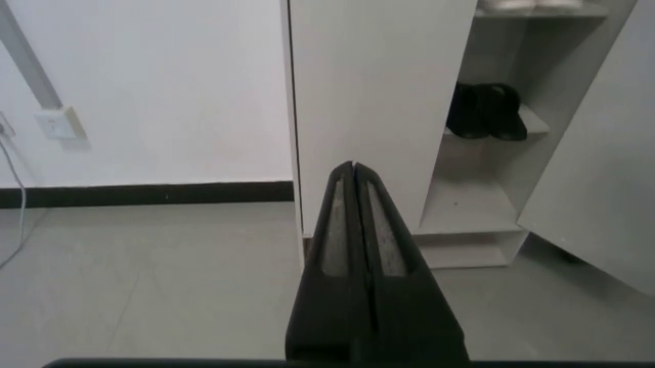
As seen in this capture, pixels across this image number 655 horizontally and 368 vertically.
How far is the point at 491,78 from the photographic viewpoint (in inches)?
29.54

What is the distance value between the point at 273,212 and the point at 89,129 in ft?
1.556

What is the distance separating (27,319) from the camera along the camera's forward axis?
0.680 metres

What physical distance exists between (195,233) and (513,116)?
0.754 metres

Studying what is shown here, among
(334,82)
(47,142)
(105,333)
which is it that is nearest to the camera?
(334,82)

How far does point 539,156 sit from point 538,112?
86mm

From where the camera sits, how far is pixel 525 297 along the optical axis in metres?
0.728

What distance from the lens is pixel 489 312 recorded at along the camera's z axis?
701mm

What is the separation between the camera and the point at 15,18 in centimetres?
63.2

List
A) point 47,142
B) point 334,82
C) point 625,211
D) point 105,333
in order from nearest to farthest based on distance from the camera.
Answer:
point 334,82 < point 625,211 < point 105,333 < point 47,142

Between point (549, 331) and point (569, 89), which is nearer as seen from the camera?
point (569, 89)

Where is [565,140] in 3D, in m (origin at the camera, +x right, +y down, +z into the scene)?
(0.402, -0.082, 0.560)

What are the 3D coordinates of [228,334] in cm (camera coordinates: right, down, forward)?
(-19.0, 28.5, 65.6)

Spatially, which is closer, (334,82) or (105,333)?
(334,82)

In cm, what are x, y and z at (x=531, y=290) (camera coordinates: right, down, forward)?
(45.7, 22.6, 74.1)

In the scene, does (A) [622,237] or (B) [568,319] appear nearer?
(A) [622,237]

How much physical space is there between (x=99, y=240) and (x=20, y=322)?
0.216 metres

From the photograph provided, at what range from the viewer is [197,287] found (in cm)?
73.4

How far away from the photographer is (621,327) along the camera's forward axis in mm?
689

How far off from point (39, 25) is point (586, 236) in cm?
109.6

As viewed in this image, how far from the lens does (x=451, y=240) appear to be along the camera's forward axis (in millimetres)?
801

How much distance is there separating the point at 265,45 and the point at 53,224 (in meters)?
0.727

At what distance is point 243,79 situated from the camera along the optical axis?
72.4 centimetres
